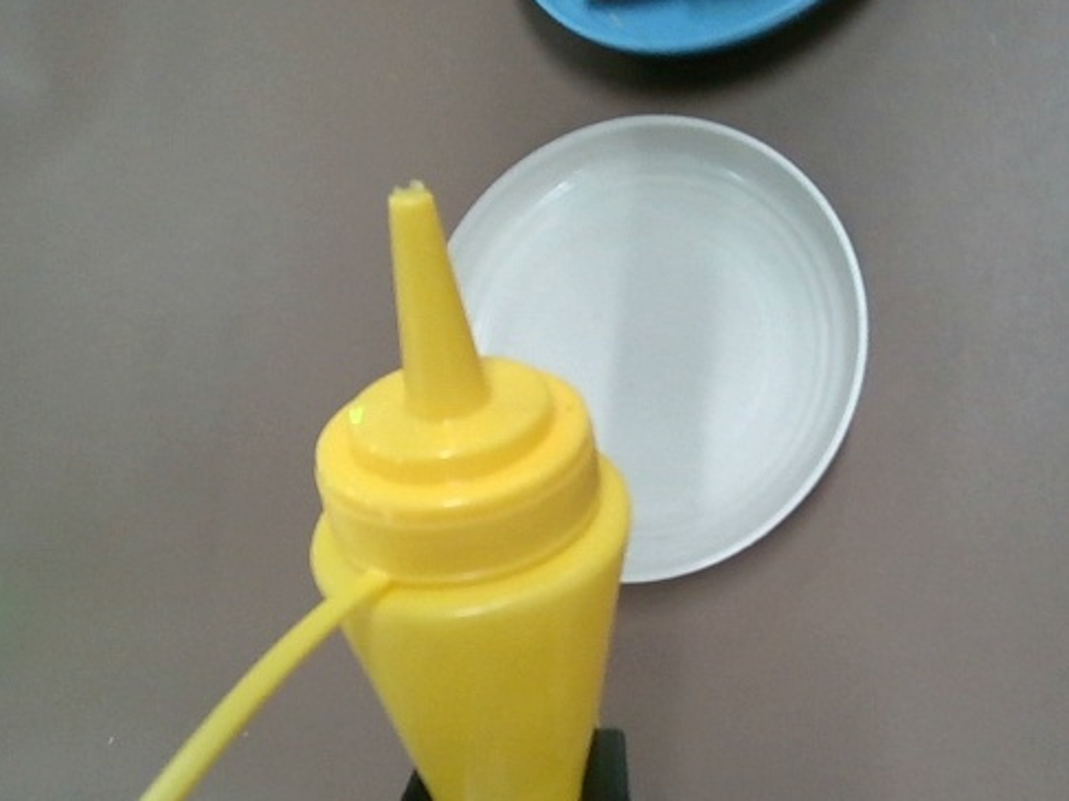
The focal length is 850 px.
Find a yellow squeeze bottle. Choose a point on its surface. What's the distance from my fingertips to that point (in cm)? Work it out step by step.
Where the fingertips would meet: pixel (531, 780), depth: about 16.4 cm
Yellow squeeze bottle: pixel (466, 483), depth: about 10.0 cm
Ahead = object depth - fingertip depth = 10.0 - 16.4 = -6.4 cm
Right of the fingertips: about -0.3 cm
Down from the fingertips: about -5.8 cm
Total distance = sqrt(ahead^2 + right^2 + down^2) = sqrt((-6.4)^2 + (-0.3)^2 + (-5.8)^2) = 8.6 cm
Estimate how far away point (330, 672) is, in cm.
42.5
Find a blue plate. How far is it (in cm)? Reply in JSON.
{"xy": [716, 16], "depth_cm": 35.5}
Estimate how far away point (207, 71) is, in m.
0.470
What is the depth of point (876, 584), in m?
0.335
